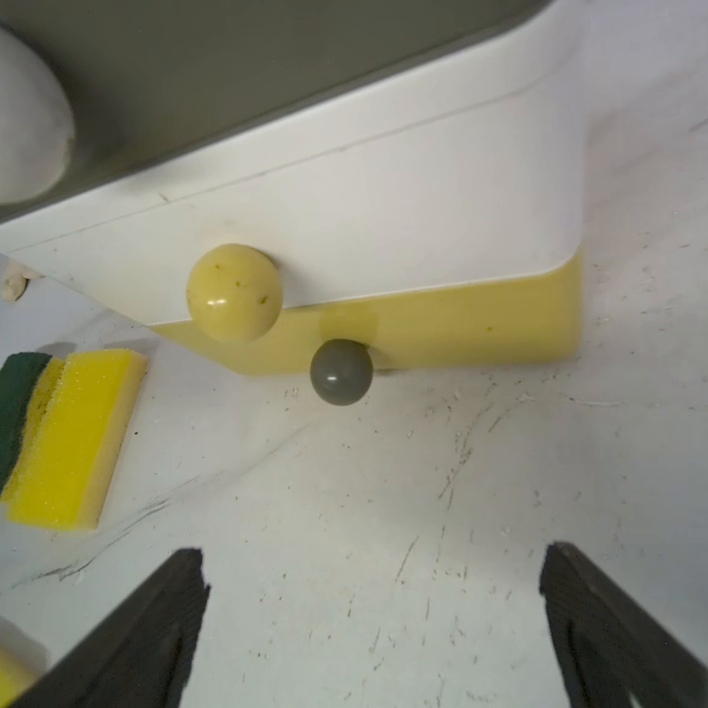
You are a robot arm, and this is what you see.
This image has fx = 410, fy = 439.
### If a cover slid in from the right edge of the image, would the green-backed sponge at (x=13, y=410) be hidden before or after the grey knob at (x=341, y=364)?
after

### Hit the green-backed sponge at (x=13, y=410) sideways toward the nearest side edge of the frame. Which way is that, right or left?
left

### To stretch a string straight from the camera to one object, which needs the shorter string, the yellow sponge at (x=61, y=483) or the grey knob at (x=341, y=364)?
the grey knob

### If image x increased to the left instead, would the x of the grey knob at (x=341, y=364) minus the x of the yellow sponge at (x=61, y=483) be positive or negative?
negative

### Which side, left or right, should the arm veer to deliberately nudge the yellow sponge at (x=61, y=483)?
left

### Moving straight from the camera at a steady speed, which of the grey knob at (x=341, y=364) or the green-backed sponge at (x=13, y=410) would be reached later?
the green-backed sponge

